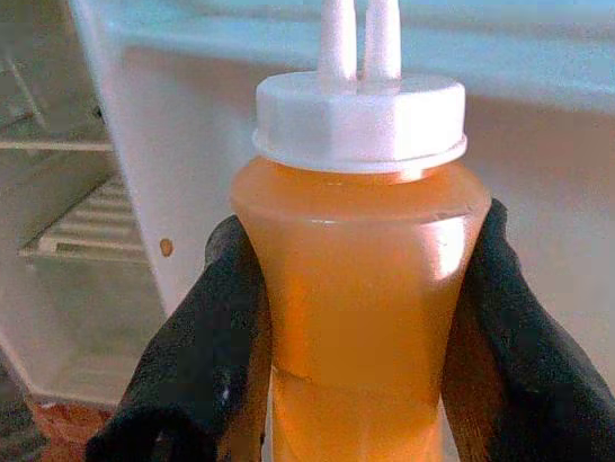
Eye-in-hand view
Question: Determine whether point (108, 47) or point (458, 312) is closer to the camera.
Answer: point (458, 312)

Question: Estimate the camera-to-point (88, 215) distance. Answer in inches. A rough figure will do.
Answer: approximately 27 in

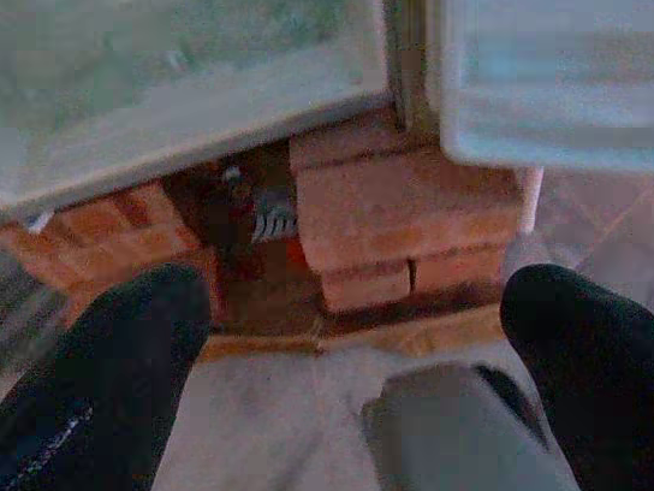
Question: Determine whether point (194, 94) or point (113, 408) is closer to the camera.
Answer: point (113, 408)

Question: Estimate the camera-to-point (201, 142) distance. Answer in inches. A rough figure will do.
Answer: approximately 19 in

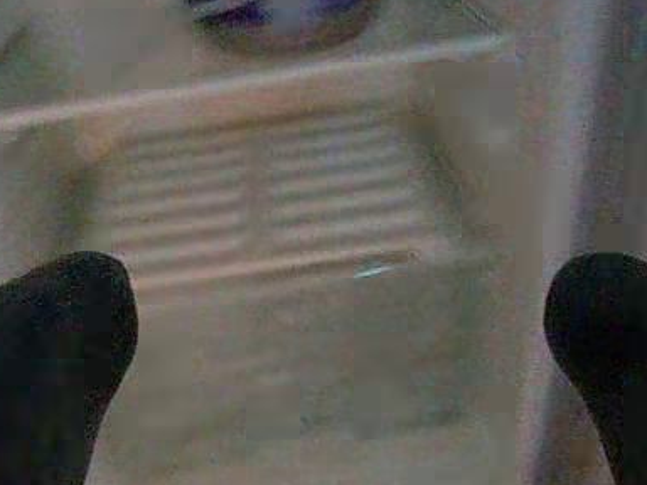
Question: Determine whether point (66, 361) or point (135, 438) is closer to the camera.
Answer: point (66, 361)

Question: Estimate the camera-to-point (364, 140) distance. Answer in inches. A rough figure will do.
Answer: approximately 26 in

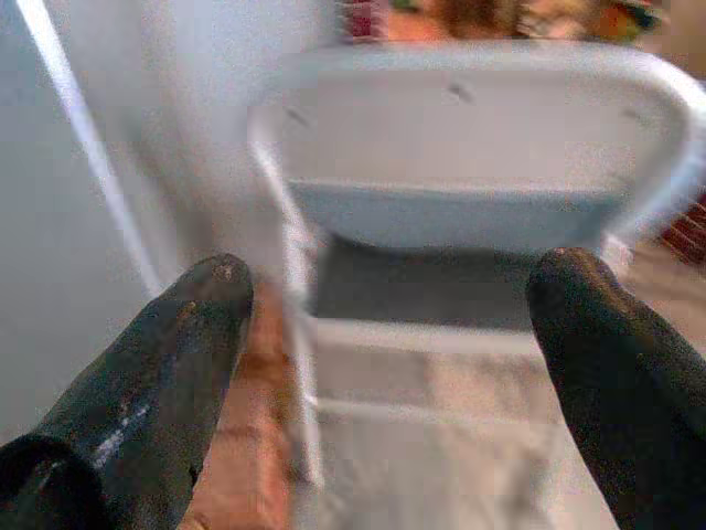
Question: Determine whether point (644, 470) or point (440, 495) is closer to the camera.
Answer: point (644, 470)

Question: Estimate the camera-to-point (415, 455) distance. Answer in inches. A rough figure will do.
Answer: approximately 33 in

